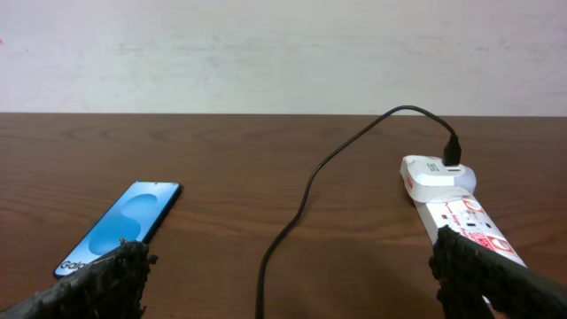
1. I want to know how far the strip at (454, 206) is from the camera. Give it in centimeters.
30.8 cm.
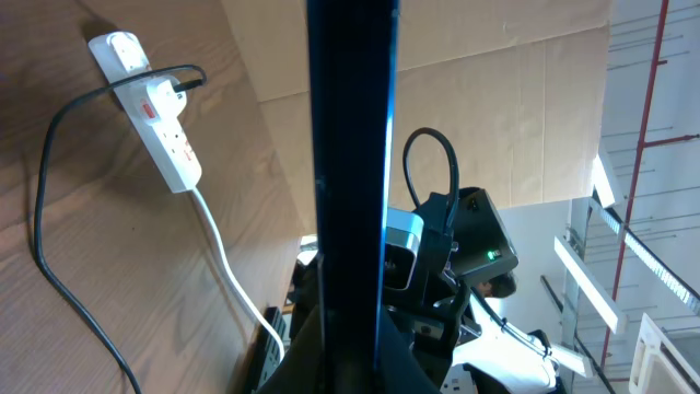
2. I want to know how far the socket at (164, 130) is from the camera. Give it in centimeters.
46.0 cm.
